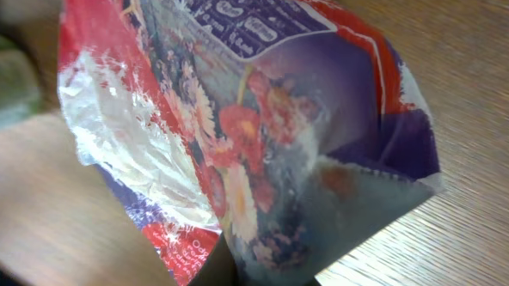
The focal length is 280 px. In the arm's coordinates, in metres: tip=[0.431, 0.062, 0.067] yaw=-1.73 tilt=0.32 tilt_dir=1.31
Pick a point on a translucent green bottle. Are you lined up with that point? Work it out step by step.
Translucent green bottle: at (11, 93)
Spot straight below the gripper: (296, 144)
Error right in the picture ≈ -0.196 m
Error up in the picture ≈ 0.018 m
Picture right, in the arm's axes = (cos(yaw), sin(yaw)) = (cos(-1.73), sin(-1.73)) = (-0.159, -0.987)
Picture up, in the arm's axes = (-sin(yaw), cos(yaw)) = (0.987, -0.159)
Move = error right × picture right + error up × picture up = -0.196 × (-0.159, -0.987) + 0.018 × (0.987, -0.159) = (0.049, 0.191) m
Goal = tip + move = (0.431, 0.062) + (0.049, 0.191) = (0.480, 0.253) m
Distance to move = √(0.049² + 0.191²) = 0.197 m
Lined up (within 0.02 m)? 0.197 ≥ 0.02, so no
